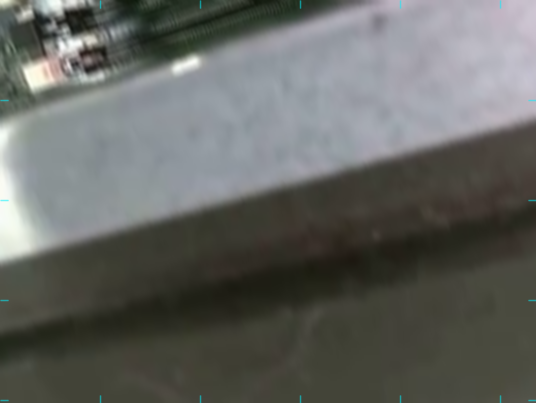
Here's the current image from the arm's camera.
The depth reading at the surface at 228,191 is 3 cm.
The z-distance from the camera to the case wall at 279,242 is 3 cm.
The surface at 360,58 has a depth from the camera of 3 cm.
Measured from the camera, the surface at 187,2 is 18 cm away.
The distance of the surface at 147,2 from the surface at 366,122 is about 16 cm.
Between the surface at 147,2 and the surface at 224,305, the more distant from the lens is the surface at 147,2.
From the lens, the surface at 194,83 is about 3 cm away.
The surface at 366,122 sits 3 cm from the camera.
